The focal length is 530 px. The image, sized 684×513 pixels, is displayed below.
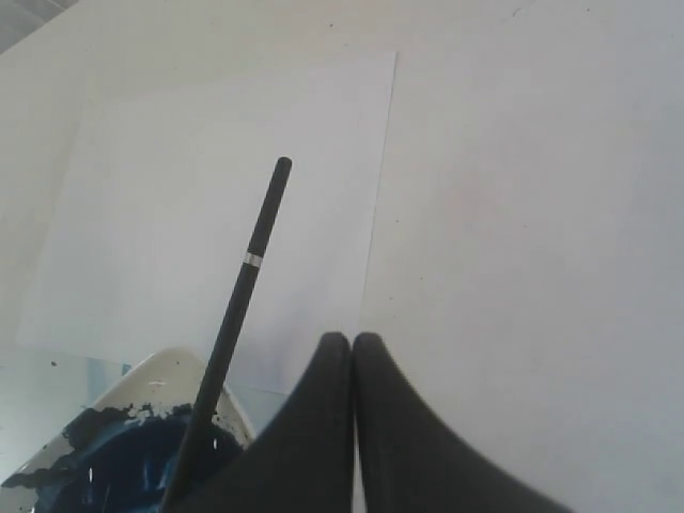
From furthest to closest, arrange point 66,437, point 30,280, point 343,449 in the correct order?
1. point 30,280
2. point 66,437
3. point 343,449

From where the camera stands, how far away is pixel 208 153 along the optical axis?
0.378 m

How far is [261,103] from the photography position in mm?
368

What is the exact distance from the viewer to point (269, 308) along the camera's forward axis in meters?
0.313

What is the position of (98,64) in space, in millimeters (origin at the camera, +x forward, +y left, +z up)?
(481, 219, 154)

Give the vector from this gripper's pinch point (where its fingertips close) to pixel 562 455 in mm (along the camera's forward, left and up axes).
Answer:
(101, -91, -59)

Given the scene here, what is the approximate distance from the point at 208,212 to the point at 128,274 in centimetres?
7.8

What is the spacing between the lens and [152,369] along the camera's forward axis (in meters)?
0.313

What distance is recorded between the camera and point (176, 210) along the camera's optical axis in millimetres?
376

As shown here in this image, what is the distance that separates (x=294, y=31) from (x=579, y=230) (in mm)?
239

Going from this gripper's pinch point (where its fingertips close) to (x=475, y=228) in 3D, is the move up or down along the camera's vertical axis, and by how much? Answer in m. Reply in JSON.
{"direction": "up", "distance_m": 0.037}

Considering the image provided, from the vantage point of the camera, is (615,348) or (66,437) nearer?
(615,348)

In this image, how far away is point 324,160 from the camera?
0.326 meters

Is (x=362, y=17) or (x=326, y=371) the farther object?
(x=362, y=17)

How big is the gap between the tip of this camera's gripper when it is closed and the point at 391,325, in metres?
0.156

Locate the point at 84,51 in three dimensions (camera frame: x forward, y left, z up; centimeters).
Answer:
(50.0, 24.1, 17.2)

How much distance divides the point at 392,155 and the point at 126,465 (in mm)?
244

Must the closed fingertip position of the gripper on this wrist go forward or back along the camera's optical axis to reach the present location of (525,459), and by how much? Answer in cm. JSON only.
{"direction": "forward", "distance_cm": 10.7}

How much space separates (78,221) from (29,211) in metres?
0.072

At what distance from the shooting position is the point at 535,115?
270 mm

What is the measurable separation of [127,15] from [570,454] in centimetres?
48.7

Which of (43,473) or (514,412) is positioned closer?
(514,412)

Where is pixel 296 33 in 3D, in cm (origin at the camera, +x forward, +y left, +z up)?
(37.2, 3.1, 14.1)

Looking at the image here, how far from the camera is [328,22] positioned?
1.180 feet

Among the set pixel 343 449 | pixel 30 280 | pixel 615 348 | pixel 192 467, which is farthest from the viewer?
pixel 30 280

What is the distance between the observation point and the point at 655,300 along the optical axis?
0.222 metres
